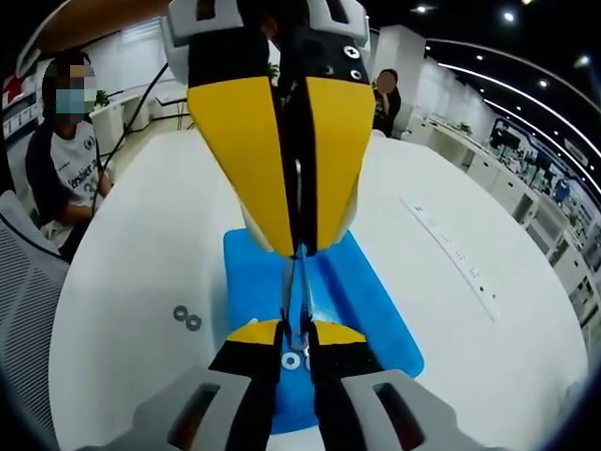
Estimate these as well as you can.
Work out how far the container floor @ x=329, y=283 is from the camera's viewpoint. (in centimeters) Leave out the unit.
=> 21.8
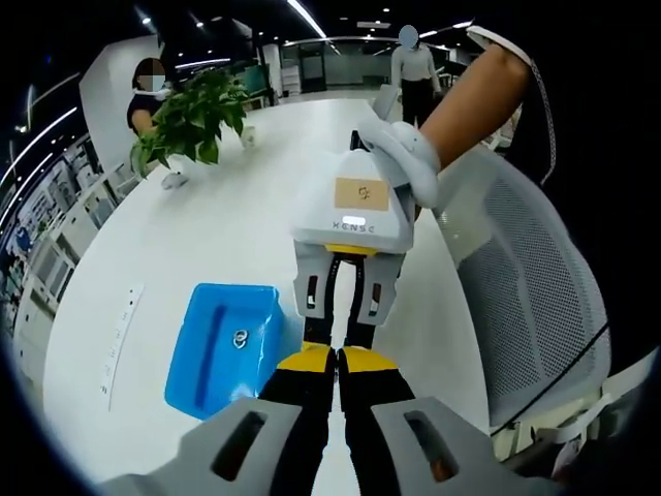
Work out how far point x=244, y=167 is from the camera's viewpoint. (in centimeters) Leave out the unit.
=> 59.4
